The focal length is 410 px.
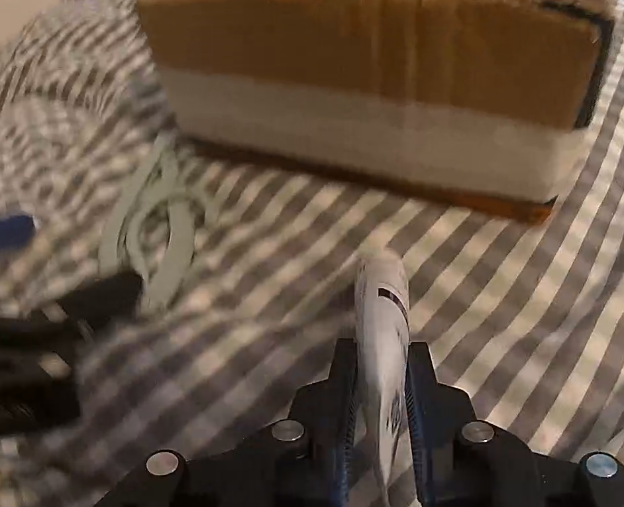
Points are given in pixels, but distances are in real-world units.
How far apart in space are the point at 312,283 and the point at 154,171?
0.404 ft

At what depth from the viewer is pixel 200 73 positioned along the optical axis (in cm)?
18.2

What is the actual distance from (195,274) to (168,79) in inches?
4.10

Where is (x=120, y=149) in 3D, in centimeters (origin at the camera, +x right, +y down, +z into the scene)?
(-13.0, -6.7, 24.7)

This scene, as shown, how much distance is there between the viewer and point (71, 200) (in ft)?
0.751

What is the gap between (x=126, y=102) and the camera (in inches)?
10.44

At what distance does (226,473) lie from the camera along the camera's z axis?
6.8 centimetres

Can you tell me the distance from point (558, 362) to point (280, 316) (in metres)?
0.113

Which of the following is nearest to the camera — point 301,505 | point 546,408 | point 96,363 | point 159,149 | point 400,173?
point 301,505

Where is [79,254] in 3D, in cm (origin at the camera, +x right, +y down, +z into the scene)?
(-12.9, 0.1, 19.8)

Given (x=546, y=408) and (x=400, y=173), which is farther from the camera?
(x=400, y=173)

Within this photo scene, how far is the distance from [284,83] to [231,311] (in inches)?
3.93

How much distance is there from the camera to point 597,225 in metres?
0.163

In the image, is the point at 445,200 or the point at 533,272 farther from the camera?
the point at 445,200

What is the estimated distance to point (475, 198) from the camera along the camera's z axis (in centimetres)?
17.3

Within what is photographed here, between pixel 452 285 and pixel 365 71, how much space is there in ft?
0.311

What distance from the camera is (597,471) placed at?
5.3 centimetres

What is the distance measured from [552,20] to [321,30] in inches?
3.16

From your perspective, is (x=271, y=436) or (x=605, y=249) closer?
(x=271, y=436)

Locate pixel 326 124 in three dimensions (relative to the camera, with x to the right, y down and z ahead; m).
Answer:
(0.005, -0.056, 0.173)

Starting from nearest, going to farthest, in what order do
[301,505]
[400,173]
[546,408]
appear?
[301,505]
[546,408]
[400,173]

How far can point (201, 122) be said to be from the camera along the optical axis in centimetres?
21.5

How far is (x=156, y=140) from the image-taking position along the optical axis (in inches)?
9.65
